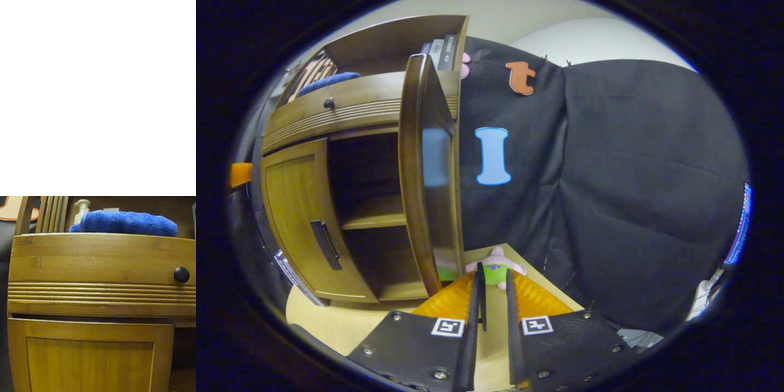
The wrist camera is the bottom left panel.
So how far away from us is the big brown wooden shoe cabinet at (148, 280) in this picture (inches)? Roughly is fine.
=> 12 inches
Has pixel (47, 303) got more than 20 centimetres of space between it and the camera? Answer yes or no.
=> yes
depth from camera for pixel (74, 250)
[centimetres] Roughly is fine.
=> 31 centimetres
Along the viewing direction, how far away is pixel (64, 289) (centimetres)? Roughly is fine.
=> 31 centimetres
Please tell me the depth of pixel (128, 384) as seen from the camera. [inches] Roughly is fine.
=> 12 inches
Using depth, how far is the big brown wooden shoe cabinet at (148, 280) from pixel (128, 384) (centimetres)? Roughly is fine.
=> 19 centimetres
